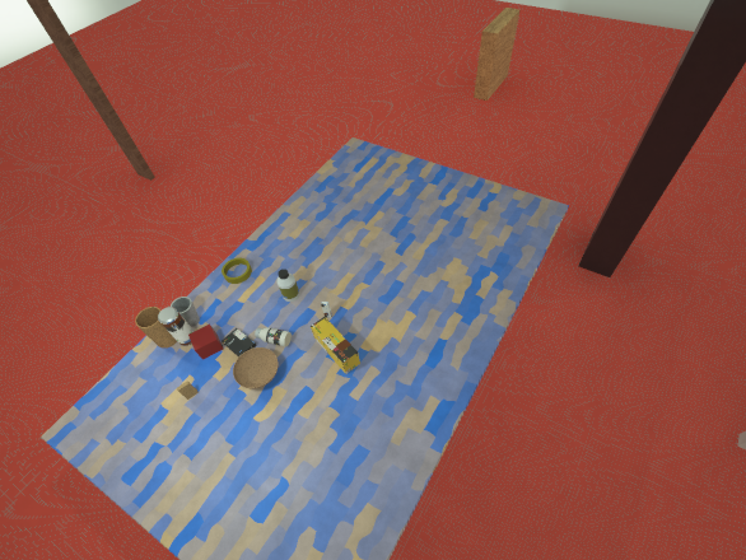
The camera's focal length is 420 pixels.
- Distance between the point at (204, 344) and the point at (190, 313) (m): 0.116 meters
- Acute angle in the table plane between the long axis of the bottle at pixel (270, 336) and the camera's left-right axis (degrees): 16 deg
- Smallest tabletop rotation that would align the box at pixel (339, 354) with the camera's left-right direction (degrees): 51 deg
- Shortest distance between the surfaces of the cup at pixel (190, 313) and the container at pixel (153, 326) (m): 0.019 meters
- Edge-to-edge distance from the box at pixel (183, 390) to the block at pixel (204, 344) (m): 0.093 meters
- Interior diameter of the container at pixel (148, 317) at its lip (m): 0.065 meters
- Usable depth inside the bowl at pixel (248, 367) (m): 0.036 meters
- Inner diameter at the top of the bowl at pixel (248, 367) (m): 0.120 meters
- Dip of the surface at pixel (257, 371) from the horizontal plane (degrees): 1 deg
